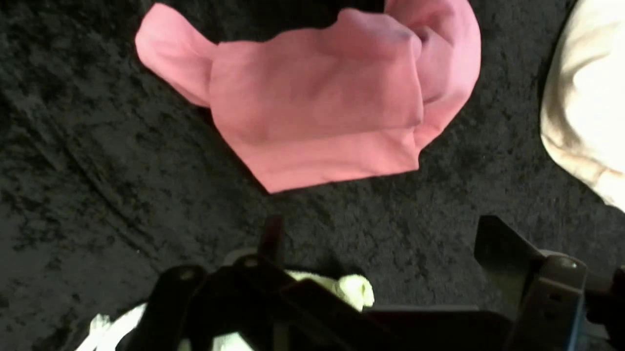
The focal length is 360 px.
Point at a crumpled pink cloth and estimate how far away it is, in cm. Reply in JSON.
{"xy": [318, 102], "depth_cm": 22.0}
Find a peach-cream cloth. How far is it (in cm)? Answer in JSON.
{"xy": [596, 98], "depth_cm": 29.1}
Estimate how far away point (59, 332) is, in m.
0.298
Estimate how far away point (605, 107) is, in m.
0.291
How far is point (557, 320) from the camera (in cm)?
8.3
